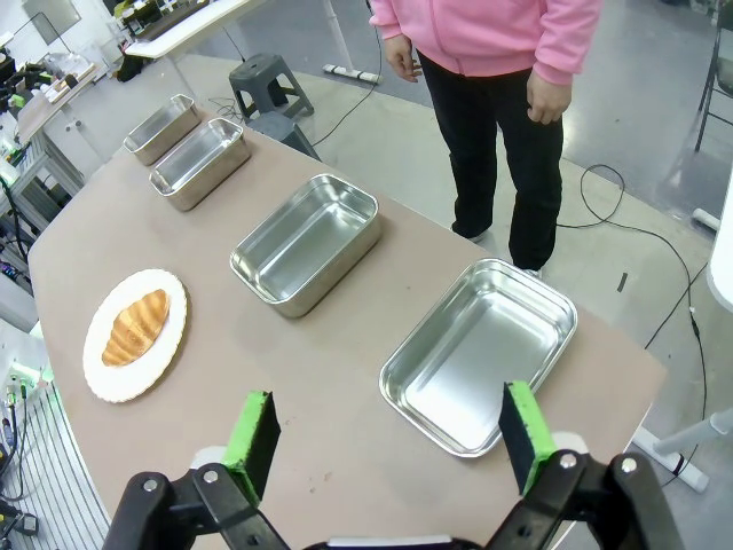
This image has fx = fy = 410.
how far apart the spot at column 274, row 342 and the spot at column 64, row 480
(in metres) 0.64
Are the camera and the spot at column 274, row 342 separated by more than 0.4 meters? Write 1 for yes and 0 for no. 1
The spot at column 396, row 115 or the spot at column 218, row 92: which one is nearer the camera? spot at column 396, row 115
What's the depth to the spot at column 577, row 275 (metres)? 1.35
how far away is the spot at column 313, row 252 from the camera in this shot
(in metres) 0.55
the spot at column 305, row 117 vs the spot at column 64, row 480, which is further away spot at column 305, row 117
